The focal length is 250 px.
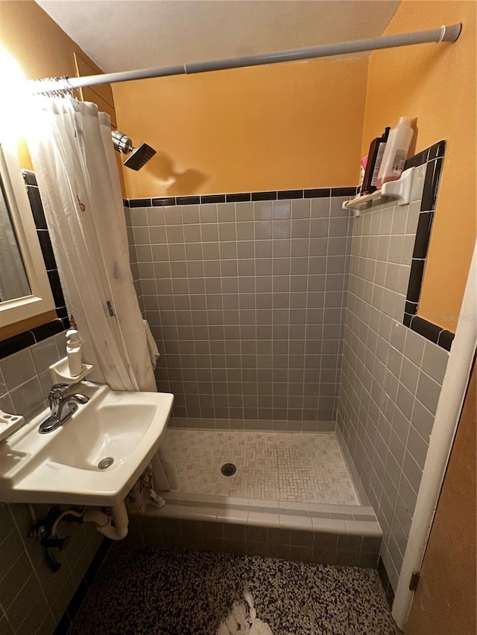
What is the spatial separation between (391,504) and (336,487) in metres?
0.40

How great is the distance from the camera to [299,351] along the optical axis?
64.7 inches

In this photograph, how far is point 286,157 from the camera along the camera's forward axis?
1.37 m

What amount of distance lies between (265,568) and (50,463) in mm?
1049

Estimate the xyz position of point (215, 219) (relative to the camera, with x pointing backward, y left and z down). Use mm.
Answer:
(-1479, 137, -570)

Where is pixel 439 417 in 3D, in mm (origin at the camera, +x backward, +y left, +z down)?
(-710, -563, 280)

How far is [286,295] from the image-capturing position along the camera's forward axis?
156 cm

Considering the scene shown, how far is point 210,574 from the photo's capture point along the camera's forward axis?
3.70 feet

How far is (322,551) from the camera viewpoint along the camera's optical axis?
3.72ft

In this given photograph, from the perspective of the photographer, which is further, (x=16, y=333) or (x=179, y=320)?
(x=179, y=320)

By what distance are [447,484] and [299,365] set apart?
3.25ft

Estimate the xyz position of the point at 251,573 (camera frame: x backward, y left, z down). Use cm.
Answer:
(-112, -6, 114)

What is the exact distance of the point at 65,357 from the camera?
3.34ft

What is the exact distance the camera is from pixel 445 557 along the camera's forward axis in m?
0.71

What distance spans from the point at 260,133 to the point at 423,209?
96cm

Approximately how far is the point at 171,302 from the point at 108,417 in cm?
81

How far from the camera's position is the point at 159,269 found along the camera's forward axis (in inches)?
62.8

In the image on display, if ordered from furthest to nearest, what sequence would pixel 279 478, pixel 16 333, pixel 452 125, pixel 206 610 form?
pixel 279 478 → pixel 206 610 → pixel 16 333 → pixel 452 125

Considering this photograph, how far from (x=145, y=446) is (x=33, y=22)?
1552mm

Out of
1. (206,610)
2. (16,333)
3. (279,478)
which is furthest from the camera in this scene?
(279,478)

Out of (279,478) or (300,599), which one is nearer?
(300,599)

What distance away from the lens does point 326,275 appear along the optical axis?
151 cm
